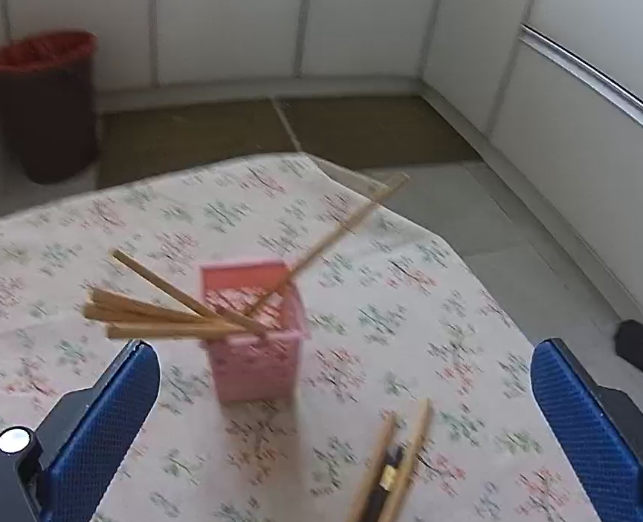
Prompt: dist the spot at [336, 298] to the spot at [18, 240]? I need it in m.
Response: 0.377 meters

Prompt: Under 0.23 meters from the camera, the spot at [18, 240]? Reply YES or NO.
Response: NO

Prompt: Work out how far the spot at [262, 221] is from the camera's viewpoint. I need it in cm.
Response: Depth: 52.7 centimeters.

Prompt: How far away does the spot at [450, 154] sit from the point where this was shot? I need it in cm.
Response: Close to 119.6 centimeters.

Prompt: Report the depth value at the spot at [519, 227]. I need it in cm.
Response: Looks like 100.9 centimeters.

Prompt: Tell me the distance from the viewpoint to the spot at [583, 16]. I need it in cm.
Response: Looks like 71.1 centimeters.

